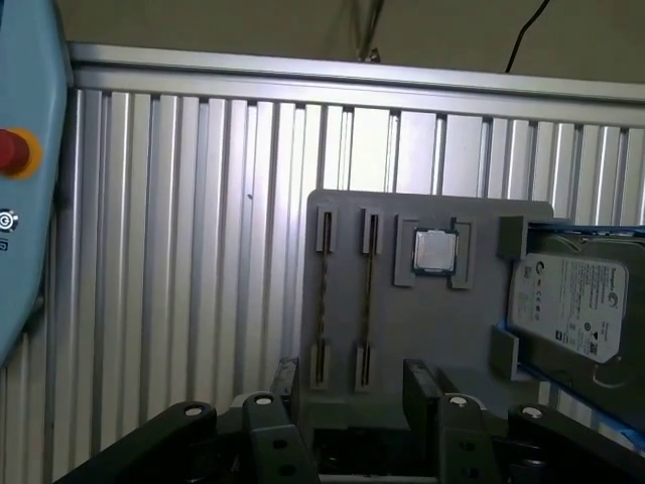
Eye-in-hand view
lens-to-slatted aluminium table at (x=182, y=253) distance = 332 millimetres
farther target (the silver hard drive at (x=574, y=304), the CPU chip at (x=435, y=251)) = the CPU chip
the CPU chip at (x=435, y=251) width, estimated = 33 millimetres
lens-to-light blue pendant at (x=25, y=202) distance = 287 millimetres
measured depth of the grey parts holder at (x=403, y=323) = 333 millimetres
